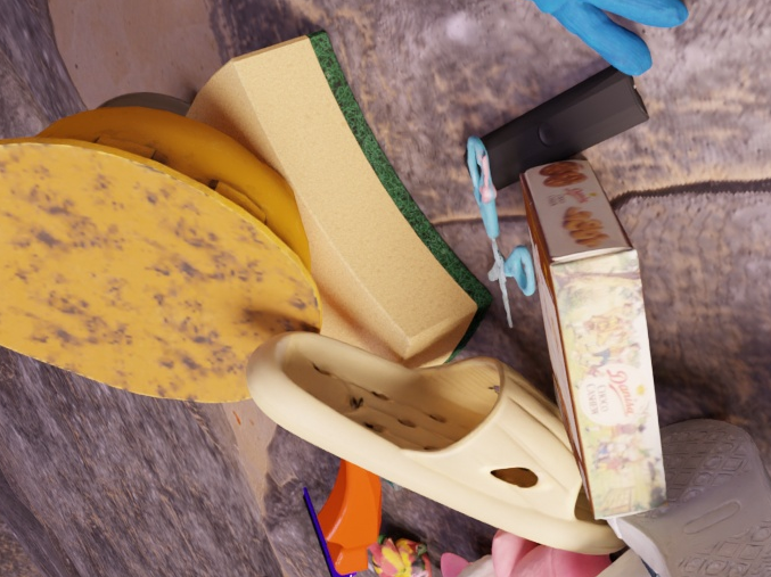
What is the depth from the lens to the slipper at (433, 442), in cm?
64.0
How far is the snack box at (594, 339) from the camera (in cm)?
55.6
